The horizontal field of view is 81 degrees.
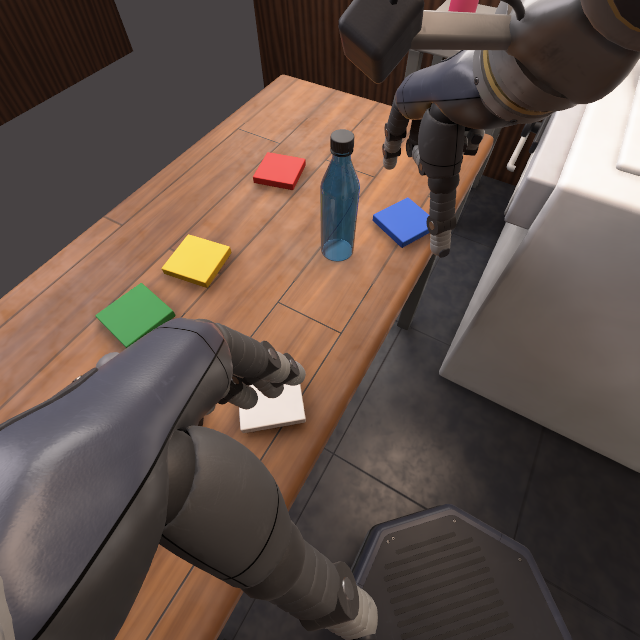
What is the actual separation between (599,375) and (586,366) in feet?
0.139

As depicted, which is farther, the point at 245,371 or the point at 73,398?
the point at 245,371

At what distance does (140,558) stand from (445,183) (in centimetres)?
27.5

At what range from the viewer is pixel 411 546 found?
3.037ft

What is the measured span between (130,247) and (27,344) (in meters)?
0.229

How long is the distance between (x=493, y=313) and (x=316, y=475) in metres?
0.757

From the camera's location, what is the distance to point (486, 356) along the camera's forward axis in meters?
1.189

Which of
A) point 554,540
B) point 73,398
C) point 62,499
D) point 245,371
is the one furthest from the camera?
point 554,540

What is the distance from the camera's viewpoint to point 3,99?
2.299m

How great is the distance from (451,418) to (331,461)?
0.458 metres

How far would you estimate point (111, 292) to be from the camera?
638 mm

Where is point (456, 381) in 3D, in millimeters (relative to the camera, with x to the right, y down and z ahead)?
(508, 229, 1395)

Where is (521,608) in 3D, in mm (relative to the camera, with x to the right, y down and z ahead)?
(462, 662, 861)

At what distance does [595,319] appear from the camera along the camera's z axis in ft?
2.867

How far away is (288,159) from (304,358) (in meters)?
0.466

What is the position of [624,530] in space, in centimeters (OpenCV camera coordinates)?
(94.1, 65.1, 116.0)

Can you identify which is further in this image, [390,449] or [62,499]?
[390,449]

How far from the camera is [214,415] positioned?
1.720ft

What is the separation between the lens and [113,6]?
8.560ft

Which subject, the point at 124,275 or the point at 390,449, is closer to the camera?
the point at 124,275

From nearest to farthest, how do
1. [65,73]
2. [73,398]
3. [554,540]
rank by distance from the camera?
[73,398] → [554,540] → [65,73]

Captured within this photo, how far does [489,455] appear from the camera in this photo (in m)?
1.280

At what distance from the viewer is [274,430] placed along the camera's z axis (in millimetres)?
513
